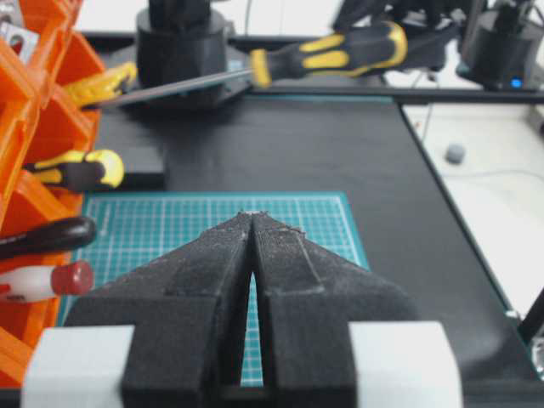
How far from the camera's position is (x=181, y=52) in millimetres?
690

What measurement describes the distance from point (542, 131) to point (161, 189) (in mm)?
1951

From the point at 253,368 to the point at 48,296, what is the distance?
19.3 cm

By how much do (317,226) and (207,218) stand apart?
116 mm

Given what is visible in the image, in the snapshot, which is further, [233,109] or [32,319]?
[233,109]

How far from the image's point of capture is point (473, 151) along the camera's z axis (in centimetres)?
198.2

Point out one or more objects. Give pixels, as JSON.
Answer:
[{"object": "screwdriver", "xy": [331, 53]}]

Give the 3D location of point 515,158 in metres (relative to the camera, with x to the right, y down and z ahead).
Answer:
(0.927, -0.154, 1.972)

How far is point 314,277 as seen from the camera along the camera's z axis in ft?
0.29

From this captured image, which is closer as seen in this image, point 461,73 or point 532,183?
point 461,73

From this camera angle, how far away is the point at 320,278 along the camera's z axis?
87 millimetres

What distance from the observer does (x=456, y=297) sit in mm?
521

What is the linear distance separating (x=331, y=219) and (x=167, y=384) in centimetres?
52.9

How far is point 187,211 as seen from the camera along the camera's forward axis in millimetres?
575

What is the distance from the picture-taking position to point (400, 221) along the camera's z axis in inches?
23.40

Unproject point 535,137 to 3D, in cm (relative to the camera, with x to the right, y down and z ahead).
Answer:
(106.3, -24.6, 209.1)

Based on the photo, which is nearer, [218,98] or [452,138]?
[218,98]

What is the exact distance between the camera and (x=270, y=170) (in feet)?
2.10
